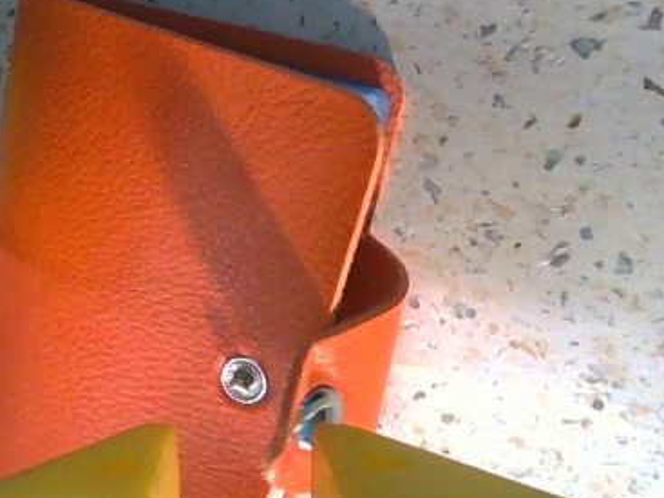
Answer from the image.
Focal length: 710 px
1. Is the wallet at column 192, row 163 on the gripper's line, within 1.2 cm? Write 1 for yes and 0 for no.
0
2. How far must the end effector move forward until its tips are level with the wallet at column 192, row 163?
3.2 cm
